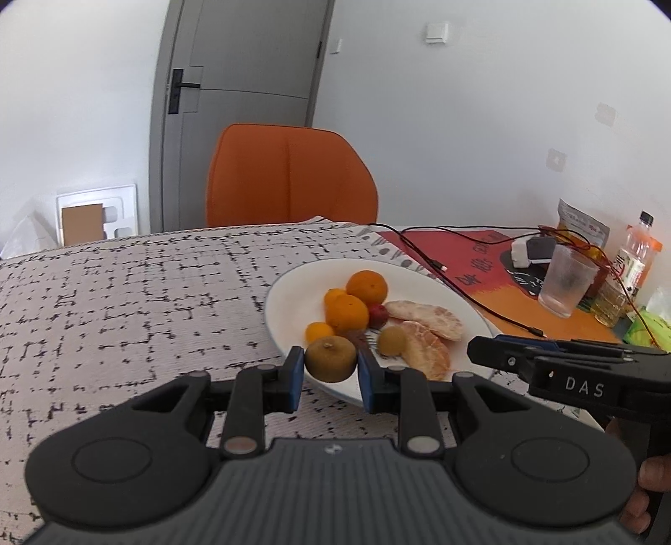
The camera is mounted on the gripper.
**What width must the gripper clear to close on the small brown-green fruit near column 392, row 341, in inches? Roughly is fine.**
Approximately 1 inch.

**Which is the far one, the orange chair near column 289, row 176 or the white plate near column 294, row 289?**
The orange chair sits farther back.

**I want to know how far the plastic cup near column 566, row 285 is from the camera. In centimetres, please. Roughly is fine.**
The camera is 40 centimetres from the plastic cup near column 566, row 285.

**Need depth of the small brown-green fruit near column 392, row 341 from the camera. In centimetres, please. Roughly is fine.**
Depth: 26 centimetres.

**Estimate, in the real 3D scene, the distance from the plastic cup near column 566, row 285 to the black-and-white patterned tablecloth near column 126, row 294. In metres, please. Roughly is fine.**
0.60 metres

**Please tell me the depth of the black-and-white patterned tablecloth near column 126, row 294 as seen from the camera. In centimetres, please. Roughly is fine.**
27 centimetres from the camera.

